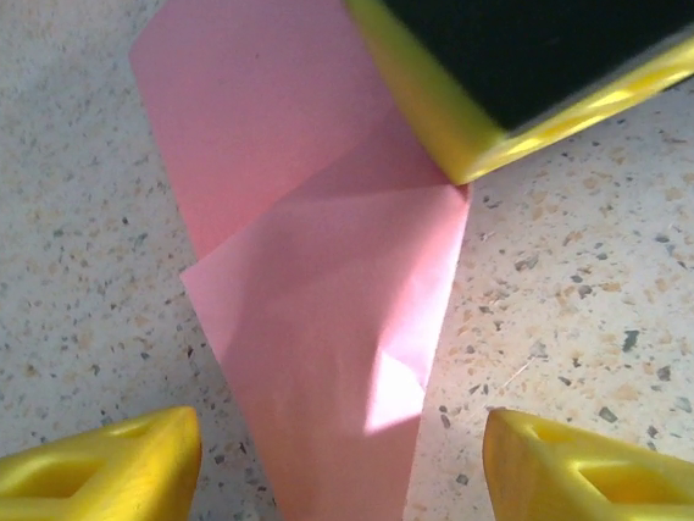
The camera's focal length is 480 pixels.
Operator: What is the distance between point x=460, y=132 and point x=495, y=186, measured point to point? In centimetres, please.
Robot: Approx. 7.9 centimetres.
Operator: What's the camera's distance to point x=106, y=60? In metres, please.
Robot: Approx. 0.215 metres.
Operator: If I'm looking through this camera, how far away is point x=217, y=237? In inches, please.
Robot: Approx. 5.9 inches.
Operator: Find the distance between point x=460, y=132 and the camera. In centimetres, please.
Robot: Approx. 6.1 centimetres.
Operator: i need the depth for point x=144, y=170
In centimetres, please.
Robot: Approx. 17.6 centimetres.
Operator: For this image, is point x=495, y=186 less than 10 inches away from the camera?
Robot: Yes.
